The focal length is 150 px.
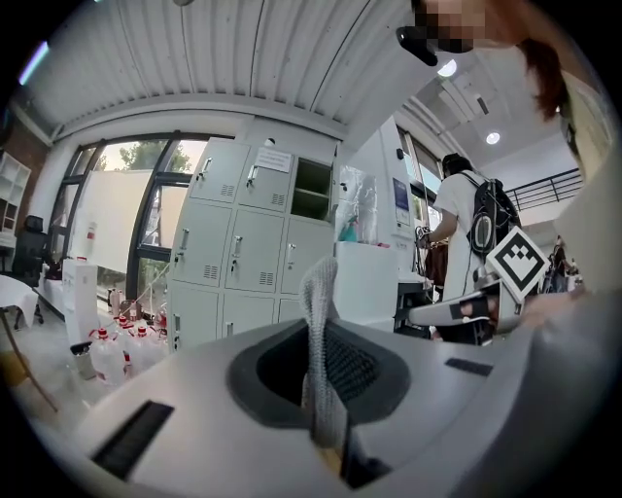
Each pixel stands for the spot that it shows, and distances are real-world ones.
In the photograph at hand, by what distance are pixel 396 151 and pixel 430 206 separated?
198.9cm

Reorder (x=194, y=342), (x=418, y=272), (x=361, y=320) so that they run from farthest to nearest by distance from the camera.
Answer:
1. (x=418, y=272)
2. (x=361, y=320)
3. (x=194, y=342)

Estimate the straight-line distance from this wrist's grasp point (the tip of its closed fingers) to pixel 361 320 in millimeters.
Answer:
902

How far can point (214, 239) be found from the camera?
657 mm

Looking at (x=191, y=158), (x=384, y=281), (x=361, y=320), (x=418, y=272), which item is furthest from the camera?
(x=418, y=272)

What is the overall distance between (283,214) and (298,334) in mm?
781

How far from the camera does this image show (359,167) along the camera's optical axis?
1763 millimetres

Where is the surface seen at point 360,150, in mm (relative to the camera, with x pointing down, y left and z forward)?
(-1432, -687, 1835)

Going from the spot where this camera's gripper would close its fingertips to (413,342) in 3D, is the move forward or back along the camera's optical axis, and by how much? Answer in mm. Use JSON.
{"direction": "back", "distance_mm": 53}

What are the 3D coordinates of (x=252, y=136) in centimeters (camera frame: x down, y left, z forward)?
(-118.0, 63.4, 125.2)

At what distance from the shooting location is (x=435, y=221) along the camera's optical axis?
3275 mm

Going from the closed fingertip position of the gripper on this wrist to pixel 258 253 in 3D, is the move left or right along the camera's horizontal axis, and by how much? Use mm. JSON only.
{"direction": "left", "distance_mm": 292}

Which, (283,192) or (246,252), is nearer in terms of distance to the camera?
(246,252)

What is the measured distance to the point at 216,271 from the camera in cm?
64.5

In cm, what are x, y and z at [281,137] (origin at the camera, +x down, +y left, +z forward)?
(-123.1, 34.5, 137.1)

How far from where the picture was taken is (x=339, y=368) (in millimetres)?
74

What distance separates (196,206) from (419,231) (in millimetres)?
2751

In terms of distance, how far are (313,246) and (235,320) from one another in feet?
1.91

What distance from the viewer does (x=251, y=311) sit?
2.244 ft

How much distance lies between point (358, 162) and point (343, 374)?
7.181 ft

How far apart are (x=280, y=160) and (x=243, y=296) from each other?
2.724 feet

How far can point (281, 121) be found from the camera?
1.40 metres

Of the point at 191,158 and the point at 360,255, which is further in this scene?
the point at 191,158

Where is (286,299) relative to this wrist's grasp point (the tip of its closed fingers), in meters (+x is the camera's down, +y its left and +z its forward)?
(0.217, 0.150, 0.649)

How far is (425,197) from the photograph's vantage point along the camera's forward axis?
3127 mm

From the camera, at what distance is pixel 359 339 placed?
0.07 meters

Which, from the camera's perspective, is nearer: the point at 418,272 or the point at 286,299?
the point at 286,299
